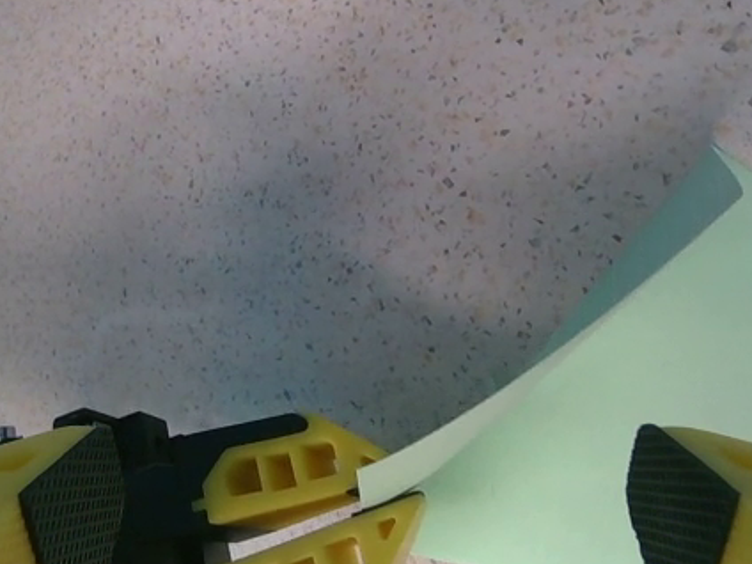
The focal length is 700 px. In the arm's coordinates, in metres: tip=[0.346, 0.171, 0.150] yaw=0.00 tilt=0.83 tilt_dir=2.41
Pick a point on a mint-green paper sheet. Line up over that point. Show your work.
Mint-green paper sheet: at (742, 321)
Where the gripper would land: (682, 341)
Error right in the picture ≈ 0.016 m
Error up in the picture ≈ 0.006 m
Picture right, in the arm's axes = (cos(yaw), sin(yaw)) = (cos(0.00), sin(0.00)) = (1.000, 0.000)
Picture up, in the arm's axes = (-sin(yaw), cos(yaw)) = (0.000, 1.000)
Move = error right · picture right + error up · picture up = 0.016 · (1.000, 0.000) + 0.006 · (0.000, 1.000) = (0.016, 0.006) m
Target = tip + move = (0.346, 0.171) + (0.016, 0.006) = (0.362, 0.177) m
Length of the move = √(0.016² + 0.006²) = 0.017 m
Lined up before the move (within 0.02 m)? 0.017 < 0.02, so yes
